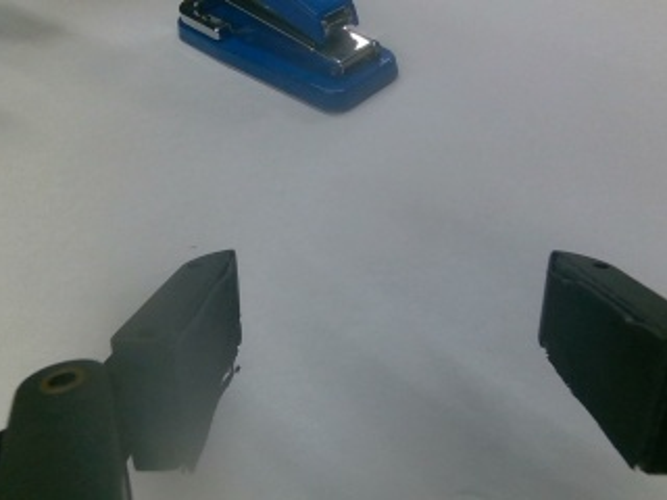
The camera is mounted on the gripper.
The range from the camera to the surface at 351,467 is 11.9cm.
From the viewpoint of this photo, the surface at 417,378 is 13.2cm away.
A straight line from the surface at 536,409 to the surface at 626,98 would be 16.2cm long.
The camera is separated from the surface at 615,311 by 7.4cm.
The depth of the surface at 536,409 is 12.4cm.
